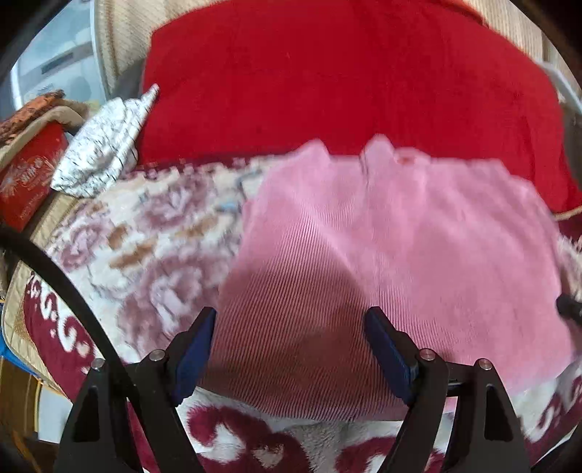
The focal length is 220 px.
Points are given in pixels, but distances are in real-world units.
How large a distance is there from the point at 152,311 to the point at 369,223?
0.20 metres

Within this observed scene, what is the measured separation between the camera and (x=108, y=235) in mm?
252

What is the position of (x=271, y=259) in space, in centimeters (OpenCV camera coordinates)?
(-1.1, 0.6, 13.4)

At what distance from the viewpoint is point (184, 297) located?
0.553 feet

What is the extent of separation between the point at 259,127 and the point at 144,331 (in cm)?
39.5

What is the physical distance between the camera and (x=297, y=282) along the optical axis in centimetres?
12.4

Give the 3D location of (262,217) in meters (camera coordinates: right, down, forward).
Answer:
(-0.020, -0.024, 0.161)

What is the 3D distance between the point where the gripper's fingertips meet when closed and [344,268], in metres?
0.04

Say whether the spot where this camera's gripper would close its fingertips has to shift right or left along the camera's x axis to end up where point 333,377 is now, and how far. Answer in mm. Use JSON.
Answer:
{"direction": "right", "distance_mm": 21}

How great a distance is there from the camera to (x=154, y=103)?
1.391ft

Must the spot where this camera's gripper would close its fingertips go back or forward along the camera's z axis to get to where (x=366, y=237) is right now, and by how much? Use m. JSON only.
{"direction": "forward", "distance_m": 0.024}

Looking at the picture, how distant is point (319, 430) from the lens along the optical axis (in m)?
0.11

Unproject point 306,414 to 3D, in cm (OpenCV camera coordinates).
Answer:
(0.8, 7.8, 8.5)

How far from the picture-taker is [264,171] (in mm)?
284

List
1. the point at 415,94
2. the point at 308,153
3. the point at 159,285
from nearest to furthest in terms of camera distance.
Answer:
the point at 159,285, the point at 308,153, the point at 415,94

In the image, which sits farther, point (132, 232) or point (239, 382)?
point (132, 232)

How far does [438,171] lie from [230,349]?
29.0cm

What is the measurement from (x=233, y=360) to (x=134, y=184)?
1.413 feet

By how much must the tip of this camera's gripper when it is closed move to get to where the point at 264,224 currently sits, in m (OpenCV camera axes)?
(-0.018, -0.053, 0.025)

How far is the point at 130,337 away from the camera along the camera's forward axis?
15.0 cm

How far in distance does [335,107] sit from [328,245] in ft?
1.13

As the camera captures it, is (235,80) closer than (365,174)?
No

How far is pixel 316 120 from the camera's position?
1.203 ft

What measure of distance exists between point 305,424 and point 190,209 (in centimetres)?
26.7

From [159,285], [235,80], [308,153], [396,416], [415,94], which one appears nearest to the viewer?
[396,416]

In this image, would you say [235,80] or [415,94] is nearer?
[415,94]

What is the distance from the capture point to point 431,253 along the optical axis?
0.456 feet
